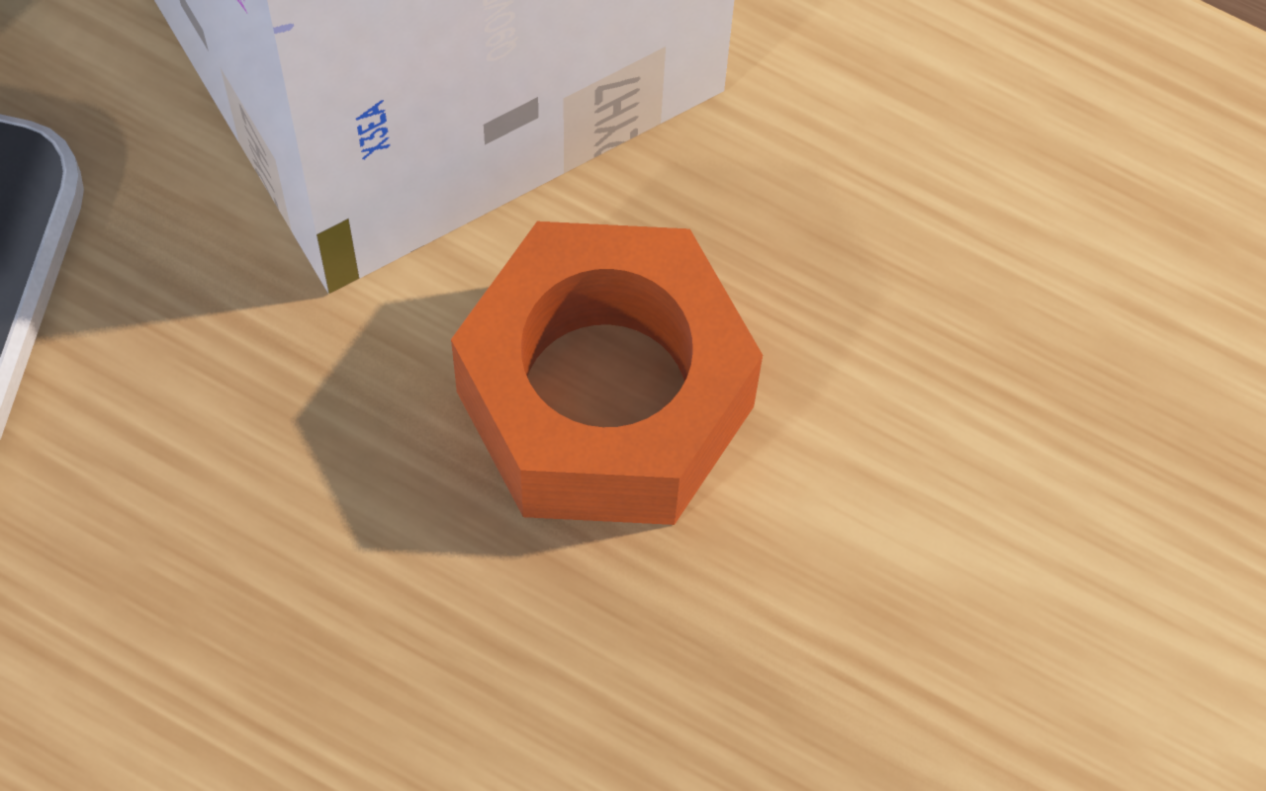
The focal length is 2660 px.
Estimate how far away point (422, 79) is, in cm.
36.0
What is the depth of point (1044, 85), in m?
0.419
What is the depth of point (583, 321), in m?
0.400
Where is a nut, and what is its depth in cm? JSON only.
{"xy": [630, 295], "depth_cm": 39.1}
